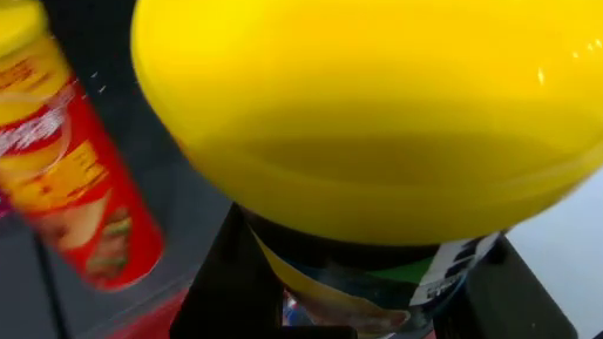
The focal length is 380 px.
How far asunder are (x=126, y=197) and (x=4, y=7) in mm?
126

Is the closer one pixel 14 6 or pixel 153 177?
pixel 14 6

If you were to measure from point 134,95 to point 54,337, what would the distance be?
289 millimetres

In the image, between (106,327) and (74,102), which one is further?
(106,327)

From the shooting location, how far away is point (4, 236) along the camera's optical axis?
0.35 m

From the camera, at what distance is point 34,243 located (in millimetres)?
345

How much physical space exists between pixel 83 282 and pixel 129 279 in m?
0.04

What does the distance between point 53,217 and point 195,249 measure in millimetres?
112

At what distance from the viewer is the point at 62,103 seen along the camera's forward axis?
20.2 cm

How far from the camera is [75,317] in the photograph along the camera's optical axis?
0.964 feet

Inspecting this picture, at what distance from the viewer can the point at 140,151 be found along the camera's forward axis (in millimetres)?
409

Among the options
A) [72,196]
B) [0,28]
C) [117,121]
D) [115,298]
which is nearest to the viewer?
[0,28]

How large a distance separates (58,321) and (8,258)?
8.7cm

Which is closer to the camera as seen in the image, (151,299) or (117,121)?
(151,299)

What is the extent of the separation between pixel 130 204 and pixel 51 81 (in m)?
0.10

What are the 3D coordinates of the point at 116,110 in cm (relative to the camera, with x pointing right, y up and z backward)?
(-21.7, 6.9, -46.1)

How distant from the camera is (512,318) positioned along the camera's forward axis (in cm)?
6.8

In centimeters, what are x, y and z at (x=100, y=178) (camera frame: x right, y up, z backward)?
(-12.2, -0.6, -23.9)

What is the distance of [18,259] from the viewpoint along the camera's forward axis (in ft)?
1.09

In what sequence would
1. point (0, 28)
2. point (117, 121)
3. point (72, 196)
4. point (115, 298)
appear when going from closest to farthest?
point (0, 28)
point (72, 196)
point (115, 298)
point (117, 121)

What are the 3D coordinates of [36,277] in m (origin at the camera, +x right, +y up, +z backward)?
(-0.214, -0.088, -0.321)

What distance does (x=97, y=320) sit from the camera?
0.29 meters

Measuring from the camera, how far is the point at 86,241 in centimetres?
25.9
